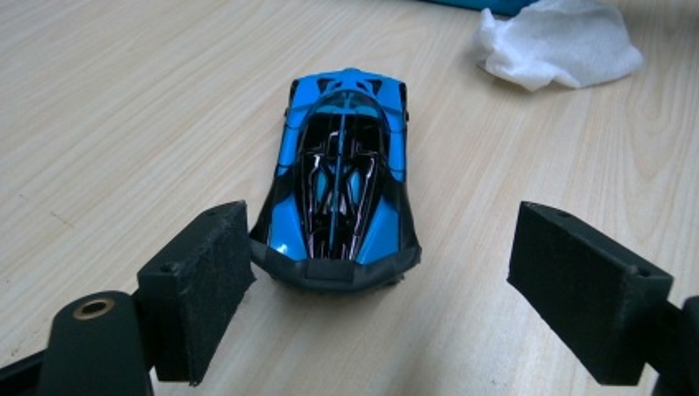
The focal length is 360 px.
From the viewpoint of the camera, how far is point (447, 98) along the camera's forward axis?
0.23 metres

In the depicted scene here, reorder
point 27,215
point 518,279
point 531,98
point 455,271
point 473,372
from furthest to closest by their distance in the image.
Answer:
point 531,98 > point 27,215 > point 455,271 > point 473,372 > point 518,279

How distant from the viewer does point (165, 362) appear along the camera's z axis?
6.9 centimetres

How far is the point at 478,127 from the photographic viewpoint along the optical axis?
21.6 cm

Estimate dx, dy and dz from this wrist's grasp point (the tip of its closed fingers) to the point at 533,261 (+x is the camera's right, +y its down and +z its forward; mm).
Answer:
(36, 8, -24)

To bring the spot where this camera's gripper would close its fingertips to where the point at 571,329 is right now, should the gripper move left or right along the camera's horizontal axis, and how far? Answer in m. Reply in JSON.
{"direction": "right", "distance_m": 0.039}

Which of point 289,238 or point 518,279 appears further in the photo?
point 289,238

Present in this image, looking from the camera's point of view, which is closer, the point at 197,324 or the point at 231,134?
the point at 197,324

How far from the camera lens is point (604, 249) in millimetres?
70

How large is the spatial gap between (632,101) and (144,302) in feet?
0.93

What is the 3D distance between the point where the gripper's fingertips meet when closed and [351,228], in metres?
0.03

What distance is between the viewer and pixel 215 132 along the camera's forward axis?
0.22m

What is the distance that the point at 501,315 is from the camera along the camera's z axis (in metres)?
0.15

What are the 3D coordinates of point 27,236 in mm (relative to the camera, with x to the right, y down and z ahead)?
(-165, 20, 182)

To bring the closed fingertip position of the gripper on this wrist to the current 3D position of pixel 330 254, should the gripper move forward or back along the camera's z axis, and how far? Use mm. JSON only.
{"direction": "forward", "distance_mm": 26}

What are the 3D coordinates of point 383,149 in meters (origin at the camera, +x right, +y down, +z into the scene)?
(0.016, -0.023, 0.168)

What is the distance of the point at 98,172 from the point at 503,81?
0.850 ft

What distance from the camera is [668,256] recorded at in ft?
0.54

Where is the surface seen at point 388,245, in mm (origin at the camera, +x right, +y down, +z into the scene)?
(15, 18, 141)

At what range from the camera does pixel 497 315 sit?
152 mm

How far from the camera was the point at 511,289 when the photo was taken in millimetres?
158

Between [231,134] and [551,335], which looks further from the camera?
[231,134]

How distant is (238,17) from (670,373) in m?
0.33

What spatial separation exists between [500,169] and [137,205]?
0.20m

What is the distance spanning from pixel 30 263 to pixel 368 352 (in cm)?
16.8

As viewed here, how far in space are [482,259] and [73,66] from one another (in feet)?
1.02

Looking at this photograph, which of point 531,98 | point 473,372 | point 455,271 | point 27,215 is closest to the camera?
point 473,372
